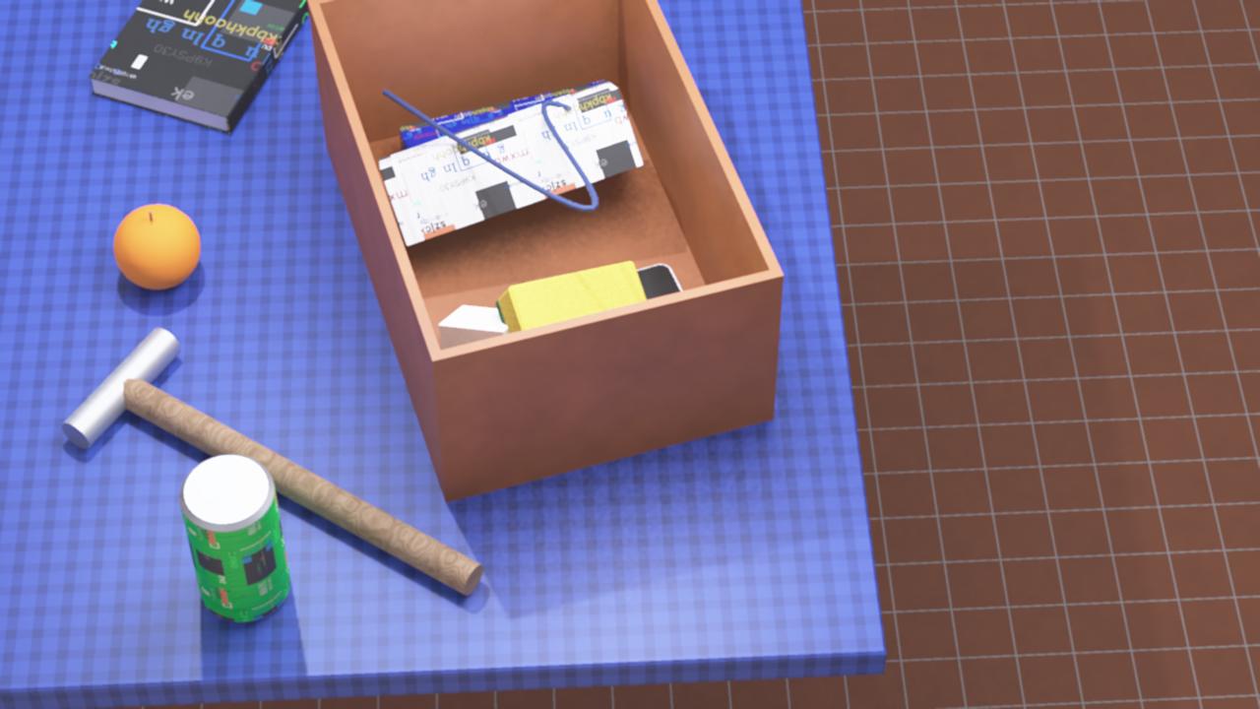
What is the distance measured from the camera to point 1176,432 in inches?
115.91

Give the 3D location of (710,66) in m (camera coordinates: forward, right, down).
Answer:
(2.291, 0.068, -0.246)

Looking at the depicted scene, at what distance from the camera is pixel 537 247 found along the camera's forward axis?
2159 mm

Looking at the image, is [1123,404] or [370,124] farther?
[1123,404]

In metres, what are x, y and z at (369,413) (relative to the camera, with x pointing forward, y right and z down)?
(2.058, -0.200, 0.045)

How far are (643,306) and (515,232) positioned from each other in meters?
0.292

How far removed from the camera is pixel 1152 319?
3.045 metres

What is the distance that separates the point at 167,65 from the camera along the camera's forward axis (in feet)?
7.423

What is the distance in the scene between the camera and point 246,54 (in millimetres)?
2270

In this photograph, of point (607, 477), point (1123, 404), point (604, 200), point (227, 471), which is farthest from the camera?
point (1123, 404)

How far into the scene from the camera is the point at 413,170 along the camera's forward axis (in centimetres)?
208.7

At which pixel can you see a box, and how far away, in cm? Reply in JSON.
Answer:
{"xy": [522, 144], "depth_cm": 209.3}

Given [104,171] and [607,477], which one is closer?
[607,477]

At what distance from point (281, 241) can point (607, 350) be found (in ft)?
1.216

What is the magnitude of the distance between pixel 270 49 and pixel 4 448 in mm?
440

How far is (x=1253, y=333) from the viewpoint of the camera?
9.948 feet

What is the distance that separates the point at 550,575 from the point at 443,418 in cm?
14.4

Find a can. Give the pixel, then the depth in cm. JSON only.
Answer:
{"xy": [235, 538], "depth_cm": 185.3}

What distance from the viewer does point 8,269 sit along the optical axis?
2149 millimetres
